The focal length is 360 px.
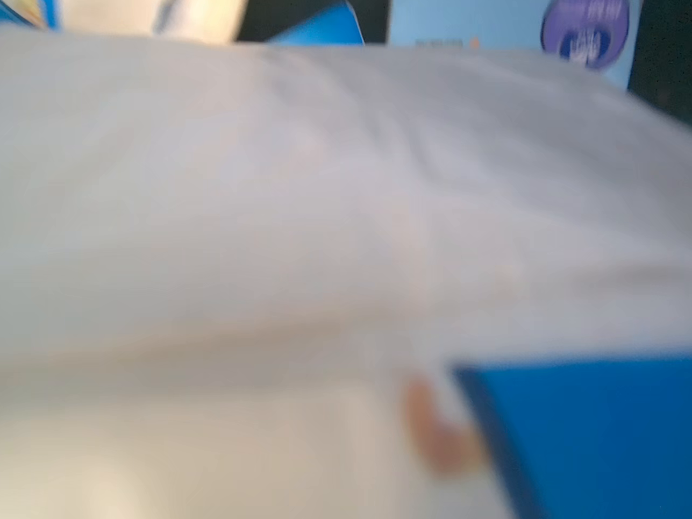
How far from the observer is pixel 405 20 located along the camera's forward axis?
21.4 cm

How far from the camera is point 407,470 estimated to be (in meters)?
0.122

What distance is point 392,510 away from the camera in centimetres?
7.1

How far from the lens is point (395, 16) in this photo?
0.701ft

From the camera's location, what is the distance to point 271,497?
0.083 m

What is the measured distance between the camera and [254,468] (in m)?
0.077
